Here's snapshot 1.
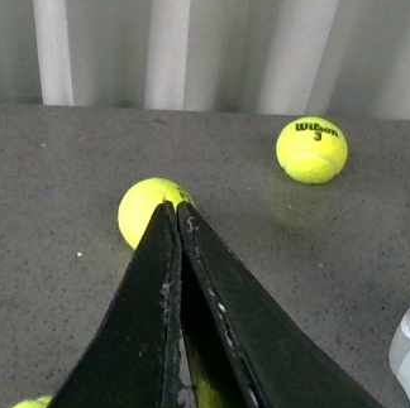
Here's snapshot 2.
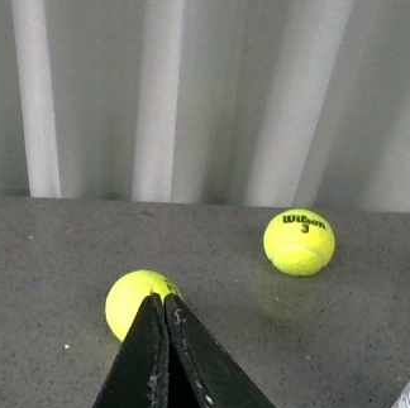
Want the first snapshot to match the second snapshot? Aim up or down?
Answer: up
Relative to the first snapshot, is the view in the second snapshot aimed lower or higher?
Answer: higher
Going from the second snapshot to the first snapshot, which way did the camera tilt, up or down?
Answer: down
